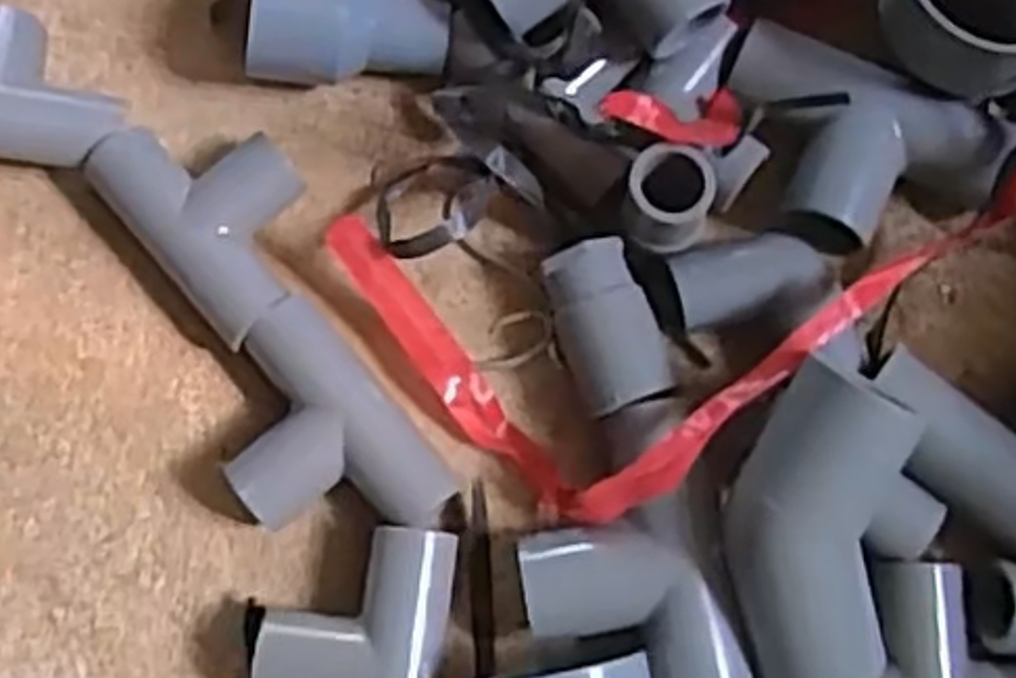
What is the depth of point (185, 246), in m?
0.43
